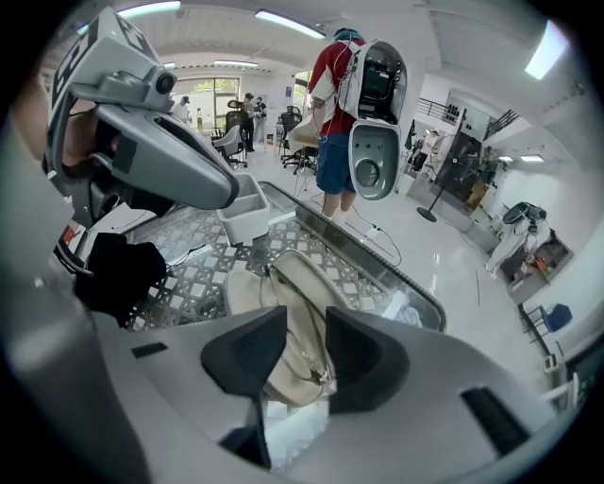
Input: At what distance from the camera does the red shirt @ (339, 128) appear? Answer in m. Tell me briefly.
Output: The camera is 0.710 m from the red shirt @ (339, 128).
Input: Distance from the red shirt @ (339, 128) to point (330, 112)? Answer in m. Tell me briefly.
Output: Around 0.116 m, point to point.
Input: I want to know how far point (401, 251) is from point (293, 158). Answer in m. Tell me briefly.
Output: About 2.707 m, straight-line.
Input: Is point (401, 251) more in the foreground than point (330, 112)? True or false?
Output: False
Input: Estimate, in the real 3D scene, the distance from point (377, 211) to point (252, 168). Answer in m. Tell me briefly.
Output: About 2.288 m apart.
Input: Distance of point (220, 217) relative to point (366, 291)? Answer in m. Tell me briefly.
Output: Roughly 0.282 m in a straight line.
